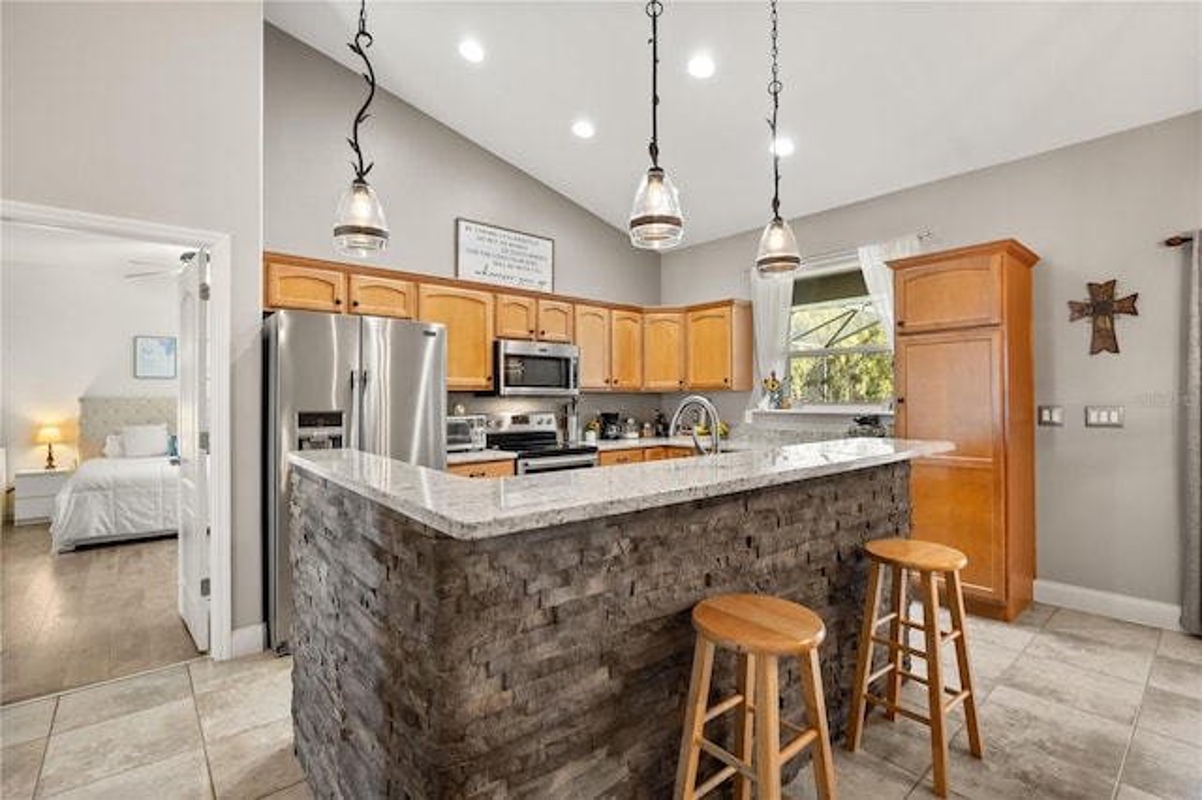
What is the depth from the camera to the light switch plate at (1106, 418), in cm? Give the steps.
Edges: (1084, 416), (1124, 417)
Actual size parallel to the image plane ~ 23.5 cm
Size in the image = sqrt((1124 - 1084)**2 + (417 - 416)**2) = 40 px
Focal length ~ 570 px
Distance from the camera = focal length * actual size / size in the image = 570 * 23.5 / 40 = 334.9 cm
